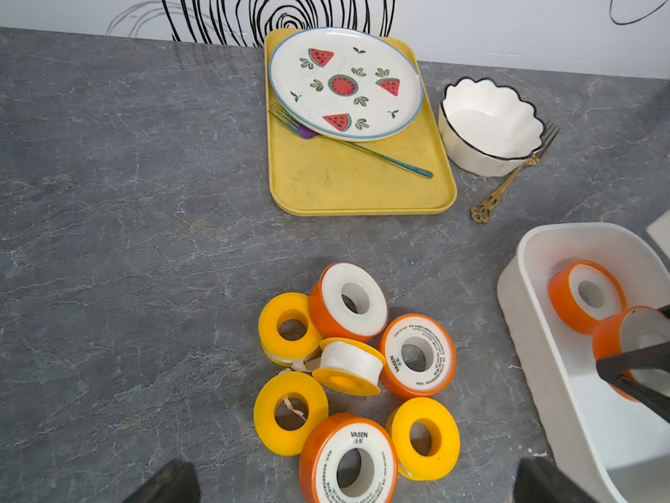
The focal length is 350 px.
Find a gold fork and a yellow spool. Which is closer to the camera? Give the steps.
Gold fork: at (481, 211), depth ≈ 43.0 cm
Yellow spool: at (422, 411), depth ≈ 29.3 cm
Compare the depths: 29.3 < 43.0
Closer: yellow spool
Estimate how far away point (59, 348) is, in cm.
29.1
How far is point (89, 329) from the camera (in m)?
0.301
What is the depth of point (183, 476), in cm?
8.8
